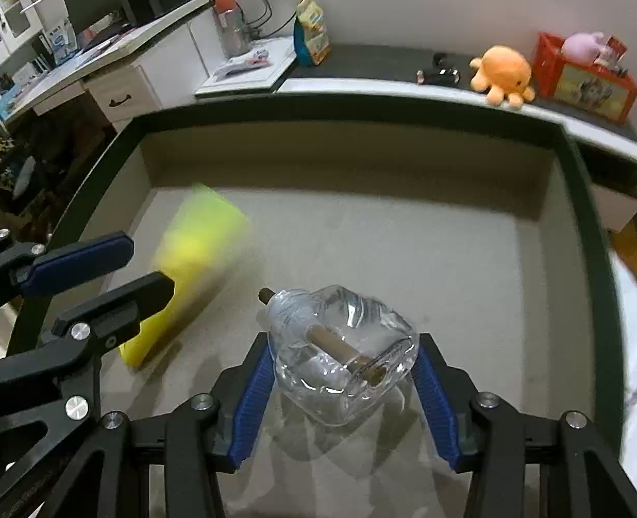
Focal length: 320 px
Prompt: Pixel (x=186, y=67) is how far from the camera? Tell me briefly.
Response: About 824 mm.

Prompt: Which is closer to where the photo was taken from, pixel (x=153, y=341) or pixel (x=250, y=410)? Tell me briefly.
Response: Pixel (x=250, y=410), it seems.

Prompt: which one closer to camera, pixel (x=552, y=48) or pixel (x=181, y=305)? Tell me briefly.
Response: Pixel (x=181, y=305), by the look of it.

Prompt: Camera-to-pixel (x=370, y=115) range? Tell me briefly.
Response: Looks like 155 mm.

Prompt: Depth of pixel (x=479, y=274) from the viewer? Tell me briefly.
Response: About 144 mm.

